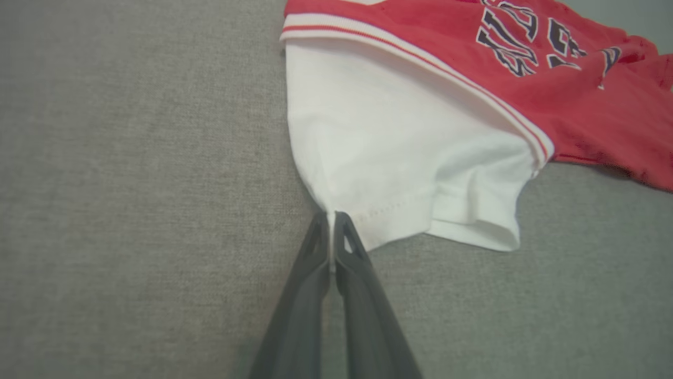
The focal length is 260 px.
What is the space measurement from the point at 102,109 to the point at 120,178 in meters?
0.036

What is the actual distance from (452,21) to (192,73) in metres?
0.177

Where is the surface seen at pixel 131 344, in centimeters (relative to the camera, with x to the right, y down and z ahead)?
(-6.5, 4.5, 7.9)

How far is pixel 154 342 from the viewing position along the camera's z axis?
0.081 m

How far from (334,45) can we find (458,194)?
101 millimetres

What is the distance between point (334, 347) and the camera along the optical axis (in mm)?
93

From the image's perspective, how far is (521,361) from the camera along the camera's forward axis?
0.354ft

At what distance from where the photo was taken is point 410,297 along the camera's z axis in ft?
0.347

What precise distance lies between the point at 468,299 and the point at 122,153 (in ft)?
0.513

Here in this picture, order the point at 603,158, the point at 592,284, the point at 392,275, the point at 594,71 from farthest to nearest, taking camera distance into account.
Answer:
1. the point at 594,71
2. the point at 603,158
3. the point at 592,284
4. the point at 392,275

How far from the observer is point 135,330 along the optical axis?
81 mm

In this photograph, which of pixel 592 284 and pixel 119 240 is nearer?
pixel 119 240

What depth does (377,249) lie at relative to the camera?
0.364 feet

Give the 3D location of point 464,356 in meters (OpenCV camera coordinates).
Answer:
(0.052, 0.062, 0.103)

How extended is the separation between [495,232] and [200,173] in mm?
131

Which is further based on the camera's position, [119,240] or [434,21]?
[434,21]

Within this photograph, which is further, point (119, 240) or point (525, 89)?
point (525, 89)

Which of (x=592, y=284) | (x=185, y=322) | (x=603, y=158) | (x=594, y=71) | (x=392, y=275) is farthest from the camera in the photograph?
(x=594, y=71)

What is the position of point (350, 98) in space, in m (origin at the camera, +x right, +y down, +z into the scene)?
(0.007, -0.055, 0.134)

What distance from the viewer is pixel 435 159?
0.405 feet

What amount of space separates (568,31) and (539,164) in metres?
0.206

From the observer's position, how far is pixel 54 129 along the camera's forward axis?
0.097 metres

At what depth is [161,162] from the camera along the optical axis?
10.2cm
